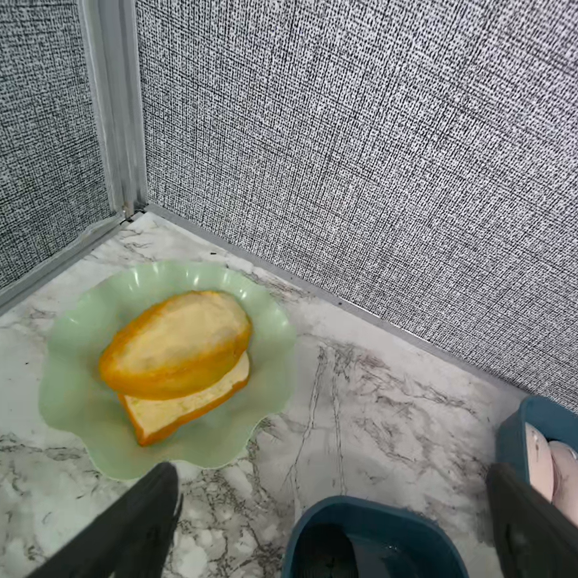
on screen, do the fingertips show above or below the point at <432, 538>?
Above

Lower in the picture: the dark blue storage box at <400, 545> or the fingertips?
The dark blue storage box at <400, 545>

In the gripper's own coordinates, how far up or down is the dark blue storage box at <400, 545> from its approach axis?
Down 10.0 inches

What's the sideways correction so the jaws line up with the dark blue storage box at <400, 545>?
Right 2.9 inches

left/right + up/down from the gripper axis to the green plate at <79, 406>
Left 8.2 inches, then down 4.6 inches

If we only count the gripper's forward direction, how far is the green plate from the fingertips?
Approx. 5.7 inches

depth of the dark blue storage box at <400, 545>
Approx. 12.2 inches

